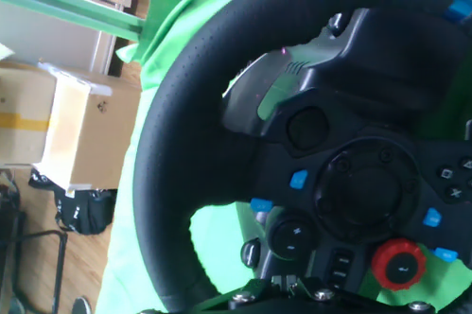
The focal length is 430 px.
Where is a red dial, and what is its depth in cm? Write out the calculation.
Location: (398, 259)
Edge pixels: (376, 279), (420, 249)
Size in the image = √((420 − 376)² + (279 − 249)²) = 53 px
Physical size ≈ 3.4 cm
Distance = focal length × physical size / size in the image = 430 × 3.4 / 53 = 27.6 cm
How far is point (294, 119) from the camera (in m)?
0.245
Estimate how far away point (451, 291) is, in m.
0.391
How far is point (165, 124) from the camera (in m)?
0.214
